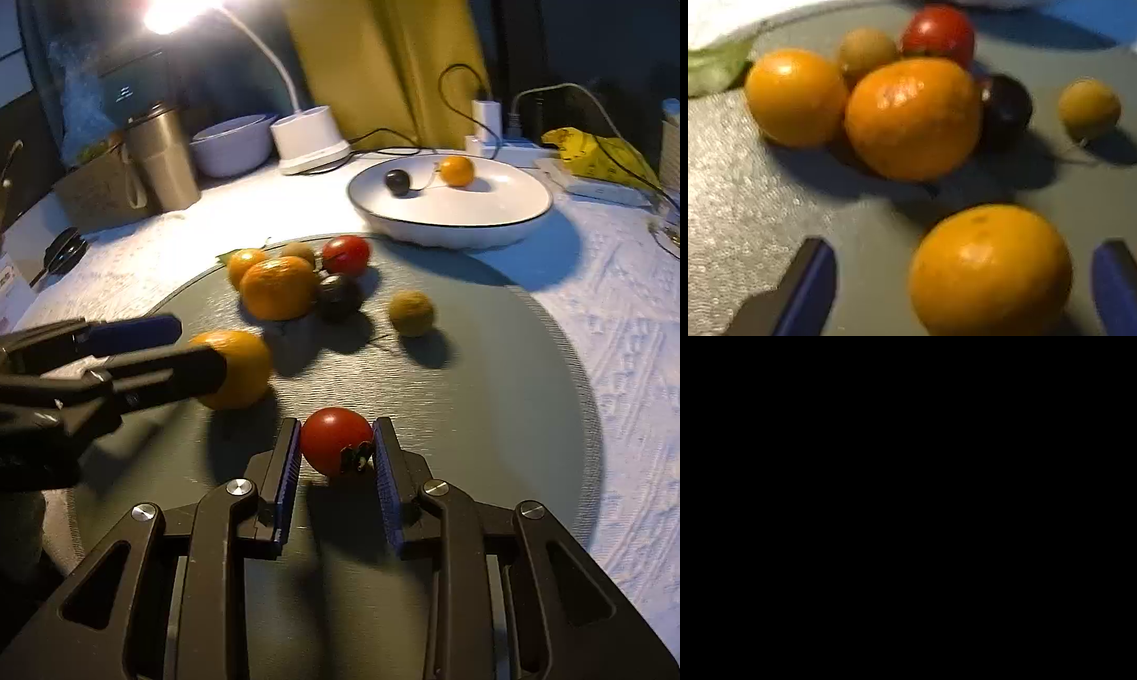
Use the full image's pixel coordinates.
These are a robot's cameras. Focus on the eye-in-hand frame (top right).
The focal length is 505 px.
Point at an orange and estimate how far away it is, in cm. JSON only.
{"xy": [990, 280], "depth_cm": 11.1}
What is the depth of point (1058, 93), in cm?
22.1
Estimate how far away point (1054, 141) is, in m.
0.201
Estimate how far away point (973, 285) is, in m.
0.111
